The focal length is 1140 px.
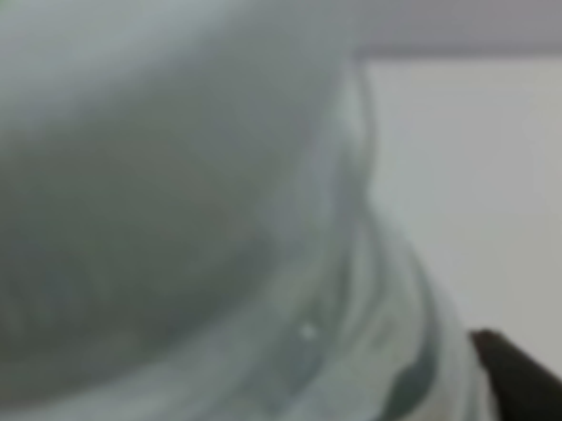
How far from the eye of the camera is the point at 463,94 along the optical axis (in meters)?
0.333

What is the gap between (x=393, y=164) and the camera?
0.310 metres

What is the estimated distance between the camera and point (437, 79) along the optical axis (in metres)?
0.336

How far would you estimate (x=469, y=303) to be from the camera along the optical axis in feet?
0.920

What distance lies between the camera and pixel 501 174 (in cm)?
31.2

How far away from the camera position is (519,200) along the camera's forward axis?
0.306 m

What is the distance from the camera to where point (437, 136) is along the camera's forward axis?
12.55 inches

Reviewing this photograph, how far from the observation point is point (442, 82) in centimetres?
33.5

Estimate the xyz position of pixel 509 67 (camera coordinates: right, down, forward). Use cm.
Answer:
(6.6, -4.2, 34.5)

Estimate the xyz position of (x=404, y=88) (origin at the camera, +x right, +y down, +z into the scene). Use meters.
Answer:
(0.035, -0.035, 0.331)

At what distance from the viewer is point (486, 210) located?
302 millimetres
